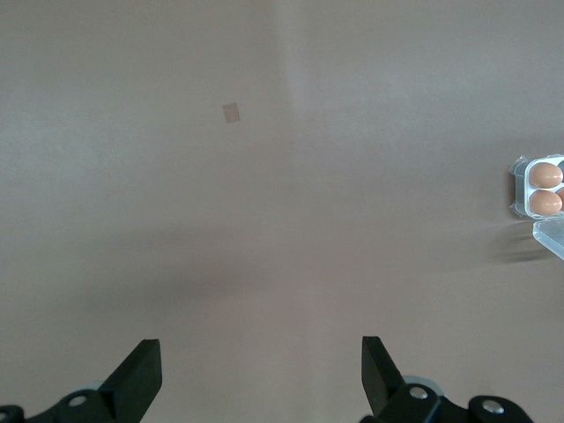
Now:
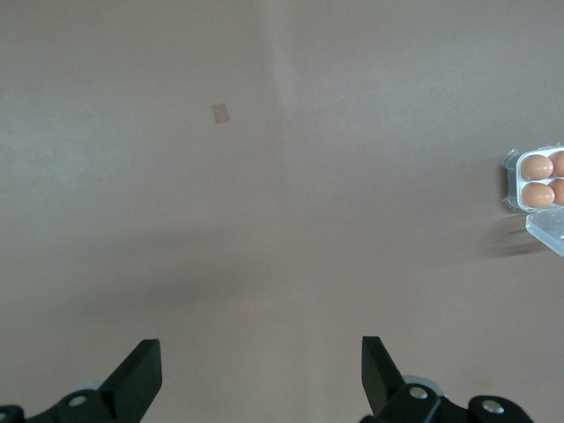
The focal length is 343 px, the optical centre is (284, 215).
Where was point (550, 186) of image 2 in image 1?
[557, 194]
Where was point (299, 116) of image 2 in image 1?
[309, 118]
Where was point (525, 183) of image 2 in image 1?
[533, 191]
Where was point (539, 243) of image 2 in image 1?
[546, 250]
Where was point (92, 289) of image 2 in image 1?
[97, 285]
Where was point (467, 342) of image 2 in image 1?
[470, 347]
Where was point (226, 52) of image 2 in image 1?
[239, 52]
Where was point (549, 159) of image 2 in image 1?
[558, 167]
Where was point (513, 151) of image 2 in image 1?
[521, 158]
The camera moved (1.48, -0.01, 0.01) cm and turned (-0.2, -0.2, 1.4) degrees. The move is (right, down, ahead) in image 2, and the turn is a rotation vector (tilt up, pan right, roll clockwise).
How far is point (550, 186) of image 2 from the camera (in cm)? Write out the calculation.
Same point in image 1: (557, 194)
Lens distortion: small
With the camera's turn undone = (557, 194) rotated by (0.2, 0.2, -1.4) degrees = (558, 186)
Disparity in x = 558 − 550 = 8 px, too small to triangulate
Depth by eye ≈ 55.5 cm
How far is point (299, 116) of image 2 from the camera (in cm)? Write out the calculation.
Same point in image 1: (309, 118)
Lens distortion: small
With the camera's turn undone = (309, 118) rotated by (0.2, 0.2, -1.4) degrees = (308, 116)
Disparity in x = 308 − 299 = 9 px, too small to triangulate
Depth by eye ≈ 55.8 cm
